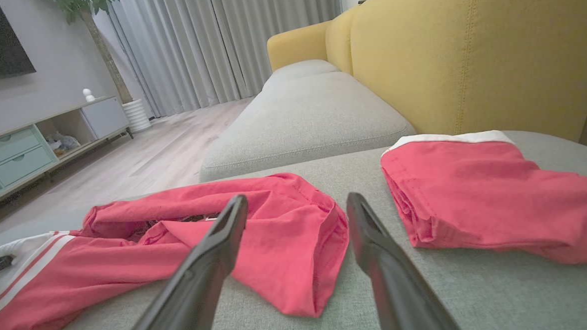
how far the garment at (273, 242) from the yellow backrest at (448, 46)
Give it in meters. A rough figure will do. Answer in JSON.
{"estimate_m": 0.52}
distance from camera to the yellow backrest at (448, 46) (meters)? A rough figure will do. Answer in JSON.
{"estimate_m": 0.49}
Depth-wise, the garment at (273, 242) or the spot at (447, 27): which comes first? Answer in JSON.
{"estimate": "garment at (273, 242)"}
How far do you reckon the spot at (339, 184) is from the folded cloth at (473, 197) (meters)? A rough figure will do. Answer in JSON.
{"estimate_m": 0.15}
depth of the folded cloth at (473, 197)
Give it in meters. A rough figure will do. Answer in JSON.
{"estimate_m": 0.19}
